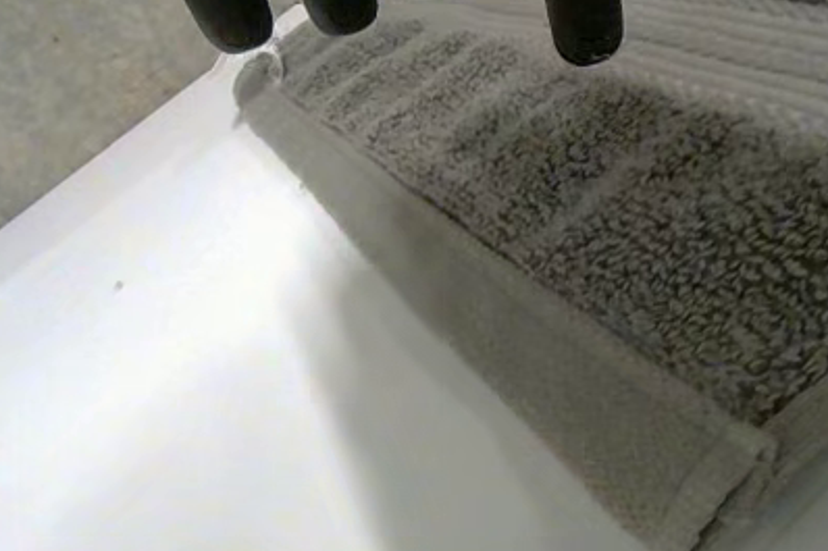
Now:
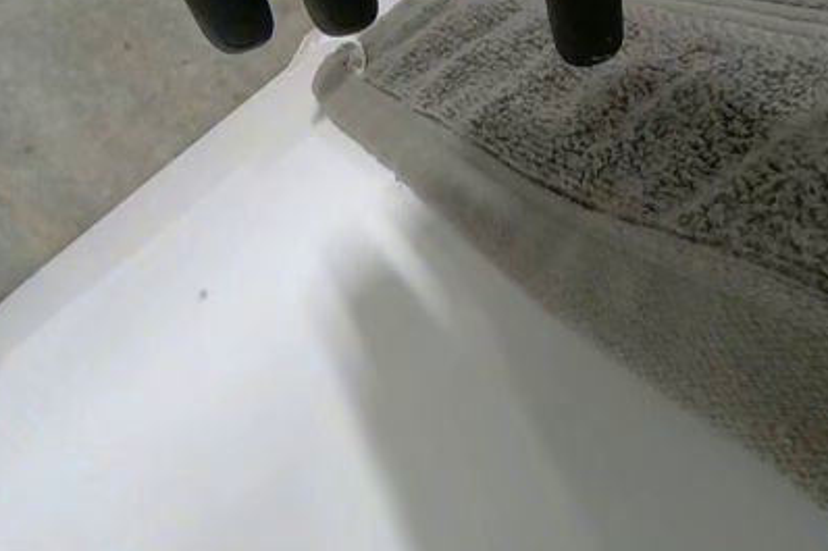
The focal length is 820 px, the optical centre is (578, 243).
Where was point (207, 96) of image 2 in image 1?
[136, 90]
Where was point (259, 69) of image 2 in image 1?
[191, 67]
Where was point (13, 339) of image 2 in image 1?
out of view
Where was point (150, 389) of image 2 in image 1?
[68, 374]
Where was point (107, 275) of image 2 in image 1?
[31, 264]
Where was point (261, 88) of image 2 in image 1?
[190, 83]
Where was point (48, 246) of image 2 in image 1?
out of view
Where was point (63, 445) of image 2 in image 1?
out of view
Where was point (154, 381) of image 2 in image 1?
[72, 366]
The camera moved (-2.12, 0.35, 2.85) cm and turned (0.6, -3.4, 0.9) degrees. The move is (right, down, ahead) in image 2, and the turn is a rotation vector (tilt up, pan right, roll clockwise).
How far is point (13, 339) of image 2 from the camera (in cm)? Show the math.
Same point in image 1: out of view, so can't triangulate
Estimated depth ≈ 40.8 cm
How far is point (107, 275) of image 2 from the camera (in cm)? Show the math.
Same point in image 1: (31, 264)
Lens distortion: small
Corrected for the turn = (31, 264) rotated by (-0.6, 3.4, -0.9) degrees = (99, 280)
Parallax in x = 99 - 107 = -8 px, too small to triangulate
Estimated depth ≈ 39.7 cm
